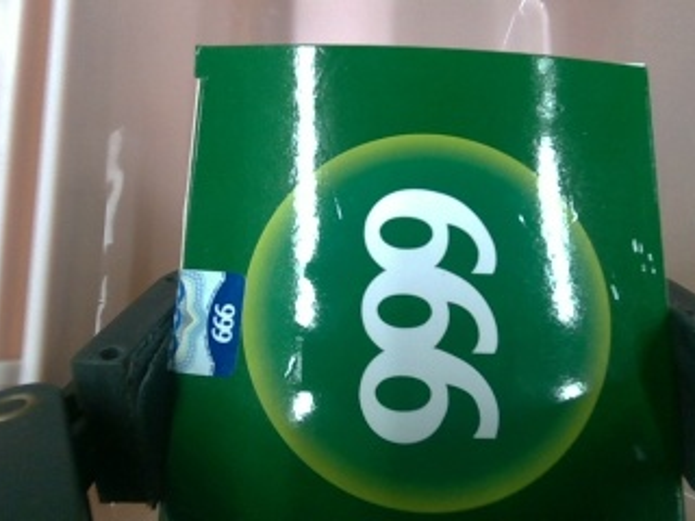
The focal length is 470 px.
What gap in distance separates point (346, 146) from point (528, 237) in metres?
0.032

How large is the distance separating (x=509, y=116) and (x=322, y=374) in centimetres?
5.1

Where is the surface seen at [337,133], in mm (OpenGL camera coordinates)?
(-2, 20, -76)

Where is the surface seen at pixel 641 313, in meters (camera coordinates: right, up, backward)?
(0.046, -0.008, -0.073)

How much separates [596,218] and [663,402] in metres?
0.030

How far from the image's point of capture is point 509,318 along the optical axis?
72mm

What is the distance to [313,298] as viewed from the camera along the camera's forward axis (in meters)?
0.073

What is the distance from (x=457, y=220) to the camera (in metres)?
0.074

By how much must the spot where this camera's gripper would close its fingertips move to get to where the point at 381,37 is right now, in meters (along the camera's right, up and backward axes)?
(0.004, 0.113, -0.109)

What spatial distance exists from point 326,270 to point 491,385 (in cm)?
3.1

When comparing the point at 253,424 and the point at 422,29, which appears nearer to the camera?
the point at 253,424

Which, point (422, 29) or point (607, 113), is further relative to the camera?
point (422, 29)

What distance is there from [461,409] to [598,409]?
0.069 ft

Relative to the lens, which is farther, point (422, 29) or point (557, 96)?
point (422, 29)

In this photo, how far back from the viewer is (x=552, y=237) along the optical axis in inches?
2.90

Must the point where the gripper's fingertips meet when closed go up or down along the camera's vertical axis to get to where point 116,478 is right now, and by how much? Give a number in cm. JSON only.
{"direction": "down", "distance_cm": 2.5}

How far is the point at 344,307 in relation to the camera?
0.073 metres

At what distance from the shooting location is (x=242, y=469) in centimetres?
7.1

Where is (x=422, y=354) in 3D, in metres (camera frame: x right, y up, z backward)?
(0.011, -0.014, -0.072)

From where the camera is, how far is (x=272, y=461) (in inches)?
2.79

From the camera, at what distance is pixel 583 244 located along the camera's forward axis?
7.4 centimetres

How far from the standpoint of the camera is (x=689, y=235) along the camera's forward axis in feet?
0.691

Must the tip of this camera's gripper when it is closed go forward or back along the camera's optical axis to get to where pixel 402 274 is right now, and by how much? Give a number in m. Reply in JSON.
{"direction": "back", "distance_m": 0.040}

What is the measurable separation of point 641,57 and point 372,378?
0.230 meters

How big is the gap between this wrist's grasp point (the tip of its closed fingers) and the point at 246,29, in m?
0.170
